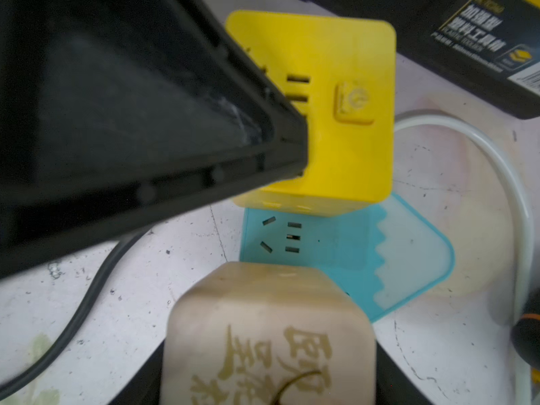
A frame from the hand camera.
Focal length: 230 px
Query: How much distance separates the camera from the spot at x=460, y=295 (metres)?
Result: 0.183 metres
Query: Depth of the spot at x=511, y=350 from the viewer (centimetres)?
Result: 18.7 centimetres
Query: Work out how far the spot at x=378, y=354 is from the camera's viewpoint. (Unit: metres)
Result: 0.078 metres
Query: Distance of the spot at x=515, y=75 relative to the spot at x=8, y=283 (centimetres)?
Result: 35.3 centimetres
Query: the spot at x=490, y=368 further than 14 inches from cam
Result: nope
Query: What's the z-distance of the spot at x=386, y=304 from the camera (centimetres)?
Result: 16.3 centimetres
